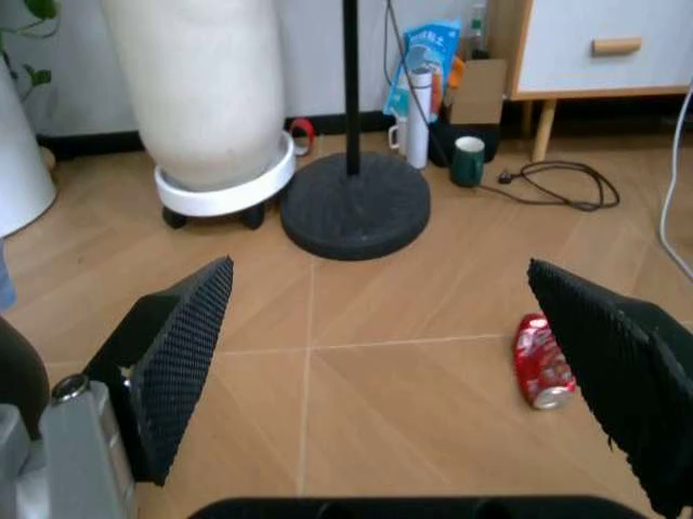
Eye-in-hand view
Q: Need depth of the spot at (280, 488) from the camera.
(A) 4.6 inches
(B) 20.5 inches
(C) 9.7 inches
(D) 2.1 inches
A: B
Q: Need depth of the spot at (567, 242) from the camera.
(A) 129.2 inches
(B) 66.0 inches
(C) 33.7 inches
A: C
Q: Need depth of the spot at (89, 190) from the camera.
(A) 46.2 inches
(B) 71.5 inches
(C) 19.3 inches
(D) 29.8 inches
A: A
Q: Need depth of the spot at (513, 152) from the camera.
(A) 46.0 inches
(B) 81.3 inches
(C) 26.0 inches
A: A
